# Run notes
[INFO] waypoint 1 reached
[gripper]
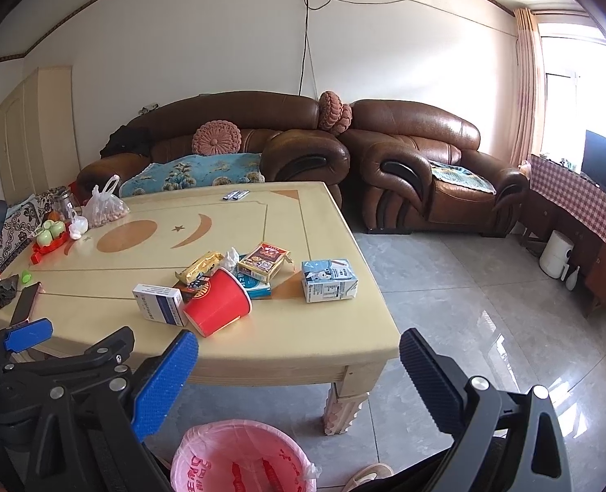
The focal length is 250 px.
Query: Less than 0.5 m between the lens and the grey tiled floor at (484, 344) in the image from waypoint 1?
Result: No.
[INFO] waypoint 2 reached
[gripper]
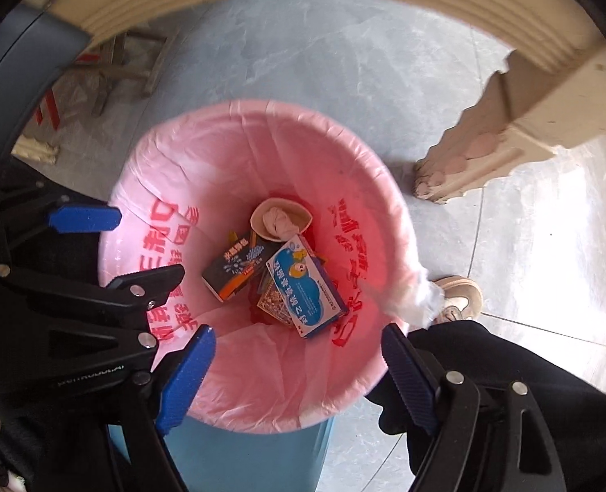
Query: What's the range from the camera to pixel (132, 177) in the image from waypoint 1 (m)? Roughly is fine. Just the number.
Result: 1.4
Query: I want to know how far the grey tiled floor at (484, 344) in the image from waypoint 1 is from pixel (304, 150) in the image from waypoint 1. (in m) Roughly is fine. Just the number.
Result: 1.3
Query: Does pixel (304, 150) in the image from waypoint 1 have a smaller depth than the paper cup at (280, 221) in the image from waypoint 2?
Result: No.
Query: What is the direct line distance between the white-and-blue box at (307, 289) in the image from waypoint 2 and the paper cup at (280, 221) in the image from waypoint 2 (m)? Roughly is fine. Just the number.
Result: 0.1
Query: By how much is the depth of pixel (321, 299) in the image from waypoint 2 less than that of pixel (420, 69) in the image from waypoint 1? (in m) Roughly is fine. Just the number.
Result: 1.4
